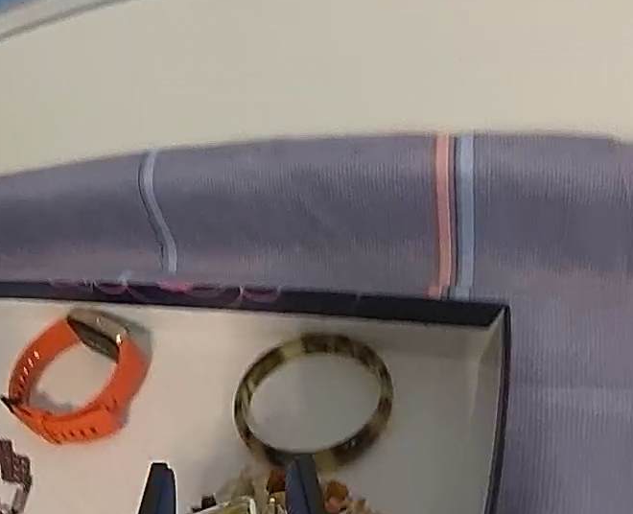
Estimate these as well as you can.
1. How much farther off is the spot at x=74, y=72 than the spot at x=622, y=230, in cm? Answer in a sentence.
Subtracting the depth of the spot at x=622, y=230 from that of the spot at x=74, y=72 gives 5.5 cm.
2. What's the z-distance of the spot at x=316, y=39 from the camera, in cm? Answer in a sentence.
The spot at x=316, y=39 lies at roughly 27.2 cm from the camera.
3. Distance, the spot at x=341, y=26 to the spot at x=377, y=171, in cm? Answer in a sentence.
A string stretched from the spot at x=341, y=26 to the spot at x=377, y=171 would measure 7.2 cm.
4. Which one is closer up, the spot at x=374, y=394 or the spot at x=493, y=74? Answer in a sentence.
Of the two, the spot at x=374, y=394 and the spot at x=493, y=74, the one nearest the camera is the spot at x=374, y=394.
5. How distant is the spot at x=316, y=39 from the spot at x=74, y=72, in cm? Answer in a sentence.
The actual distance between the spot at x=74, y=72 and the spot at x=316, y=39 is close to 14.6 cm.
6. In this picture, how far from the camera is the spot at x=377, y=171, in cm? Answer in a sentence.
The z-distance from the camera to the spot at x=377, y=171 is 28.5 cm.
